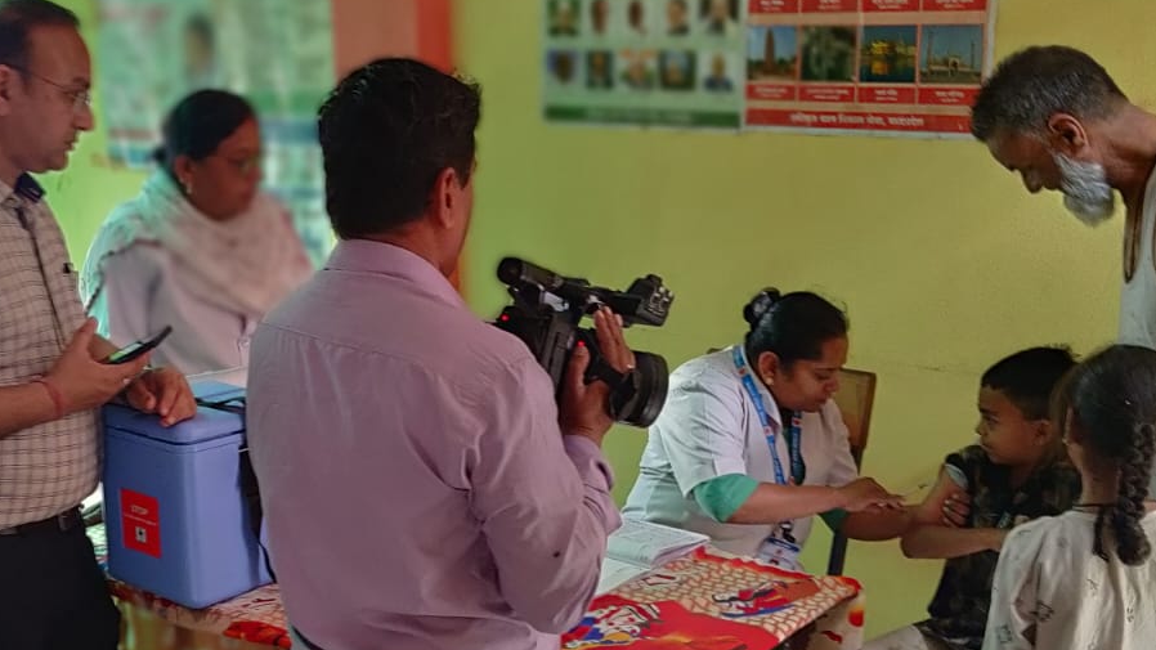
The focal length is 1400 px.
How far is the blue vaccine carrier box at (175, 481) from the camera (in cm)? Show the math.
Endpoints: (198, 382), (196, 610)
Physical size ≈ 33.8 cm
Size in pixels = √((198 − 196)² + (610 − 382)²) = 228 px
Distance = focal length × physical size ÷ size in pixels = 1400 × 33.8 ÷ 228 = 207.5 cm
